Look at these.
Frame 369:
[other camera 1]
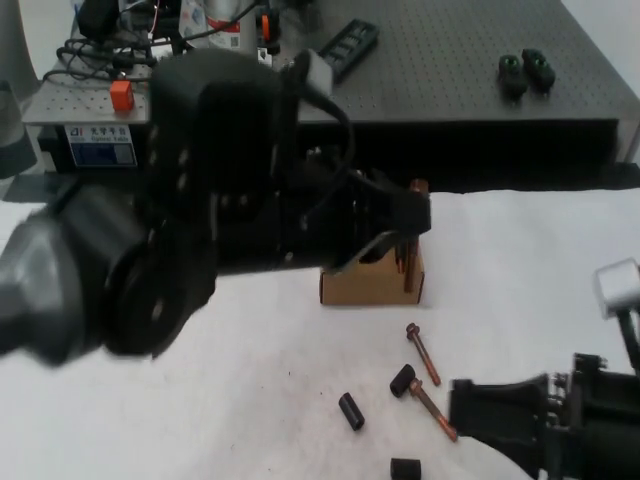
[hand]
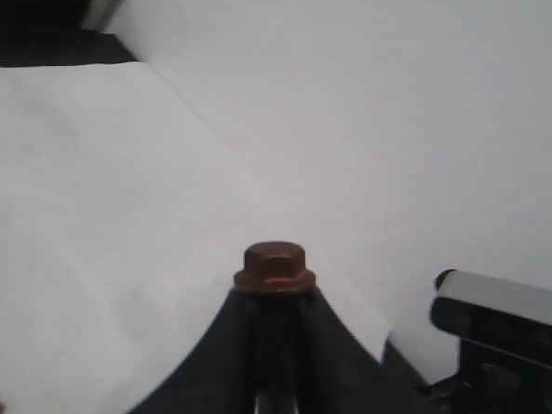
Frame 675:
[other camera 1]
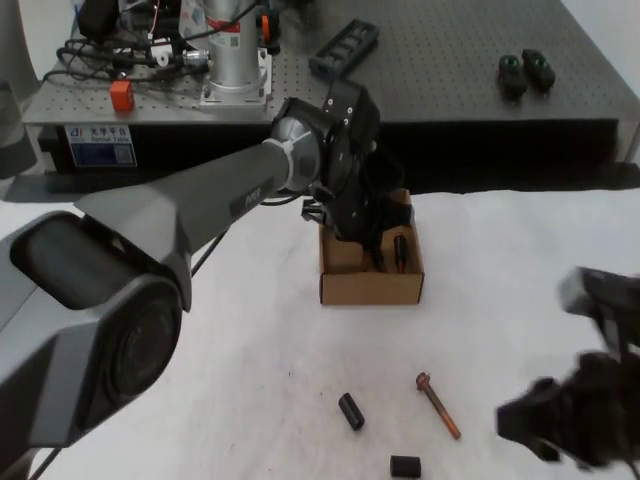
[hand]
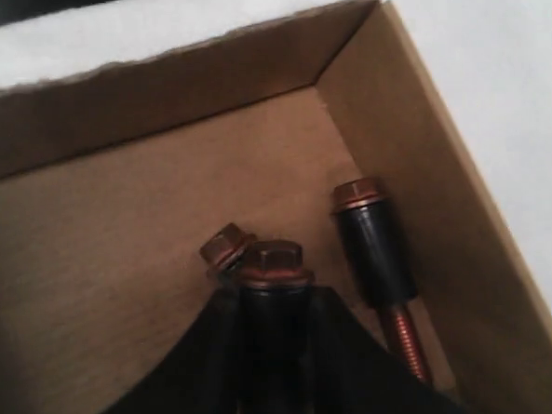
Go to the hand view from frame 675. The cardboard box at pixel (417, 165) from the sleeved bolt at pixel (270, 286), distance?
6.3cm.
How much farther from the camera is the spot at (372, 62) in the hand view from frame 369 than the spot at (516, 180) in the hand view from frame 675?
39.5cm.
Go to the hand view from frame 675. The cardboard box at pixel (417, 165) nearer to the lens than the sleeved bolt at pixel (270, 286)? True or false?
False.
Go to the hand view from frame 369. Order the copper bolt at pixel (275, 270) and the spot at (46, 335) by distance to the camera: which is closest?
The copper bolt at pixel (275, 270).
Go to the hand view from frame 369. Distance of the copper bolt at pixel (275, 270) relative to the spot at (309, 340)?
2.5cm.
